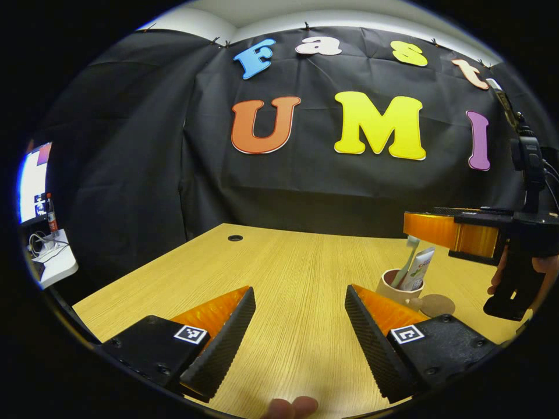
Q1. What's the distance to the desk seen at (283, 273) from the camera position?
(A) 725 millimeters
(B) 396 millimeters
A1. B

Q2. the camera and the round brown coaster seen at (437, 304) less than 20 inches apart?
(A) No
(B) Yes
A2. B

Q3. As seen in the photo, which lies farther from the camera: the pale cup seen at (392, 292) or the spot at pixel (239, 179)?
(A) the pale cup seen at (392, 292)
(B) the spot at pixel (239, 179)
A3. B

